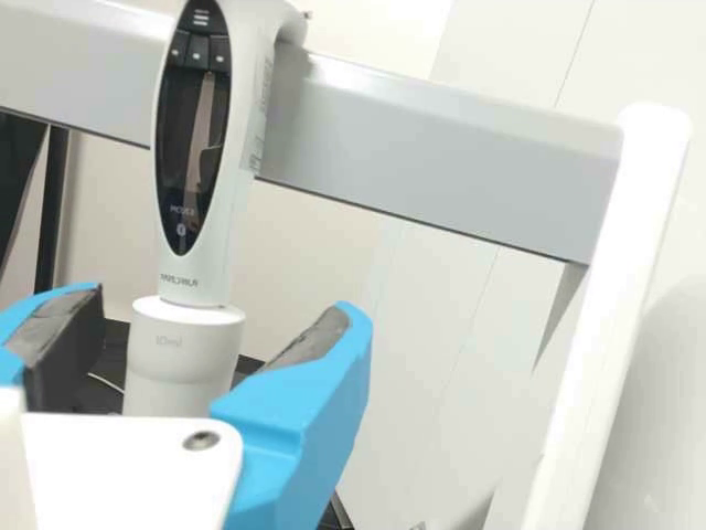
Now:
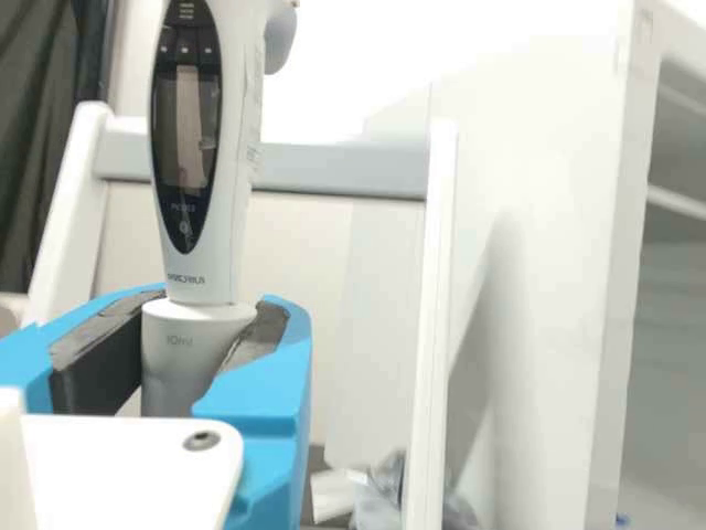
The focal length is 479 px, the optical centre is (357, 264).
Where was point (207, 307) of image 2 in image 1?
moved
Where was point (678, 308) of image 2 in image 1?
out of view
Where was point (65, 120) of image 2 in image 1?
out of view
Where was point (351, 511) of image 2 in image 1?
out of view
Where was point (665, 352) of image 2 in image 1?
out of view
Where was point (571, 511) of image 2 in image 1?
out of view
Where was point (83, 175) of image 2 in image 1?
out of view
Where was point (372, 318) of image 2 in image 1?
[412, 314]
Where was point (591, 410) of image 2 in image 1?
out of view
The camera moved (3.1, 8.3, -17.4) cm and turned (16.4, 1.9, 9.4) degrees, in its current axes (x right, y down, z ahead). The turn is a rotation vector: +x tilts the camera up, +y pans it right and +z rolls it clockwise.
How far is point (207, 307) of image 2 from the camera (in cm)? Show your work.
Same point in image 1: it moved, so can't triangulate
Estimated depth ≈ 11.2 cm
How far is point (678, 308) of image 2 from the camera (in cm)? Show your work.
Same point in image 1: out of view, so can't triangulate
Estimated depth ≈ 54.1 cm
